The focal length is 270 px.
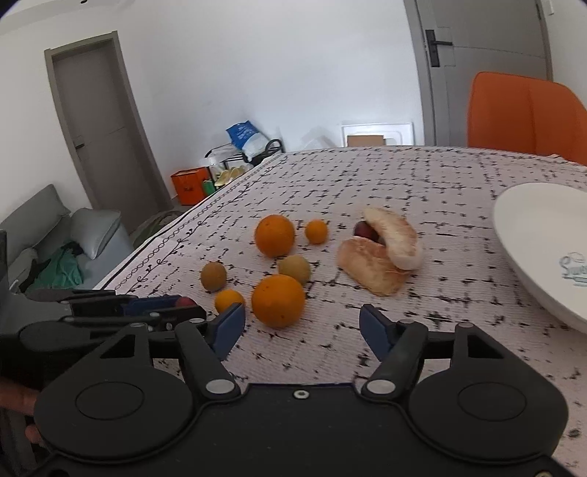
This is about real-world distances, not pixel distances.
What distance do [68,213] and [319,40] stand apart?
7.629ft

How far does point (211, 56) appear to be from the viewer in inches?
67.21

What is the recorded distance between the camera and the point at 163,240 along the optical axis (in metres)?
0.36

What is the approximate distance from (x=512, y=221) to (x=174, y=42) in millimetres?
2622

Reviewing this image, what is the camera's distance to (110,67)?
1747 mm

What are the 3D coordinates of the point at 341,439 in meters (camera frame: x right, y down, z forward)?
(0.007, 0.037, 0.041)

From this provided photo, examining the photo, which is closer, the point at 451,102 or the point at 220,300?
the point at 220,300

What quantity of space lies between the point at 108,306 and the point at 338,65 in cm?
178.4

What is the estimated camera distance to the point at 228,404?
1.99 inches

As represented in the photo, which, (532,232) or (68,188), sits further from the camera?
(68,188)

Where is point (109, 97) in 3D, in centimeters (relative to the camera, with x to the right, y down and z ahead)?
(-183.0, -138.6, 185.7)

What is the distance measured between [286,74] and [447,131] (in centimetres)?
112.2

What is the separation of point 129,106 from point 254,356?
2.80 m

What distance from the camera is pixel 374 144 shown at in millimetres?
1632

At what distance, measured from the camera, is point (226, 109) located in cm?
197.1

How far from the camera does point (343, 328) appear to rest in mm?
185

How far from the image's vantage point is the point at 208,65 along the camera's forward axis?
176.2cm

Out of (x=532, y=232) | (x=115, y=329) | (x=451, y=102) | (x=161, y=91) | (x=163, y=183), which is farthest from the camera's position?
(x=163, y=183)

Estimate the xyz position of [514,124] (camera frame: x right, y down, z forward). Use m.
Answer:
(0.568, -0.315, 0.515)

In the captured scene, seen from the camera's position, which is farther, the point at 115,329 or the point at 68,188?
the point at 68,188

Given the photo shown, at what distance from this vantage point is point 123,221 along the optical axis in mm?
2275

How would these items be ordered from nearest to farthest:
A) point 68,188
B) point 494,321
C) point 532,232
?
point 494,321 → point 532,232 → point 68,188

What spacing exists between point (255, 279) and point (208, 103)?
2.23 m
